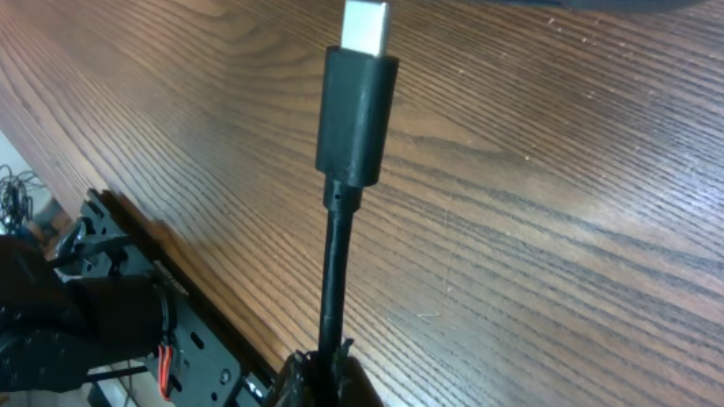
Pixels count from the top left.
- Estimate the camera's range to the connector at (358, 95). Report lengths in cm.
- 8.2 centimeters
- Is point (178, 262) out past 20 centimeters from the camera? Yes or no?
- yes
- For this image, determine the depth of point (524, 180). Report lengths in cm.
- 24.0 centimeters
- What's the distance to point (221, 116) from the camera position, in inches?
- 13.9 inches
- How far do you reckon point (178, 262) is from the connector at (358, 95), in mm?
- 330 millimeters
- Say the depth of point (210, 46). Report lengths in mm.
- 366 millimeters
